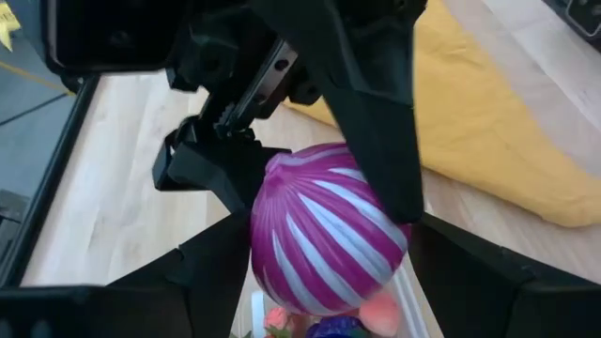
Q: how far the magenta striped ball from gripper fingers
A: 33 millimeters
